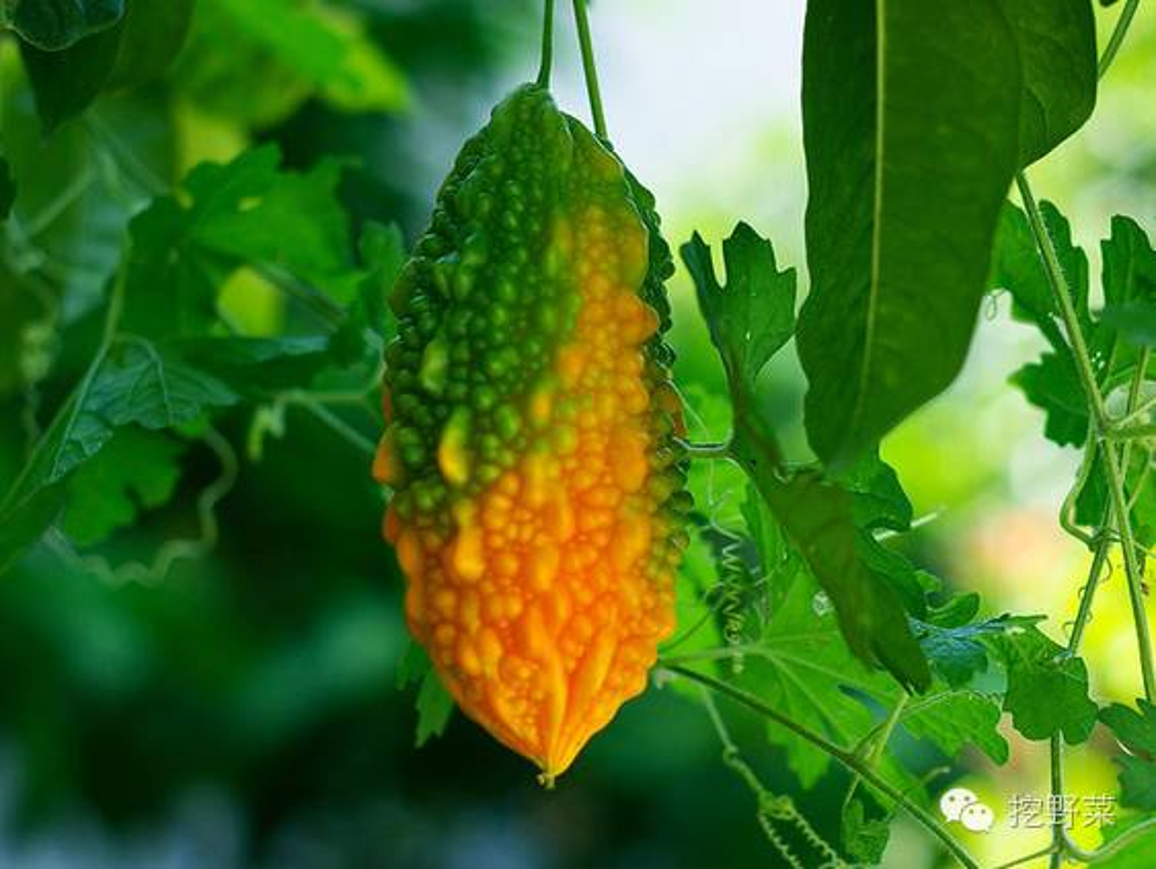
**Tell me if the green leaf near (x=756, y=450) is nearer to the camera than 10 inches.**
No.

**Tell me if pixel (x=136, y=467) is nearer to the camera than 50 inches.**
Yes.

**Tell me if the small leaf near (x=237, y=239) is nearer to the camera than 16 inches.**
No.

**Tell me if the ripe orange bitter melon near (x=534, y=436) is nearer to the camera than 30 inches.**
Yes.

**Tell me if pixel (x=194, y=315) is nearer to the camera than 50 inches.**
Yes.

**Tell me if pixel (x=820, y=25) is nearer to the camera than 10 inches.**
No.

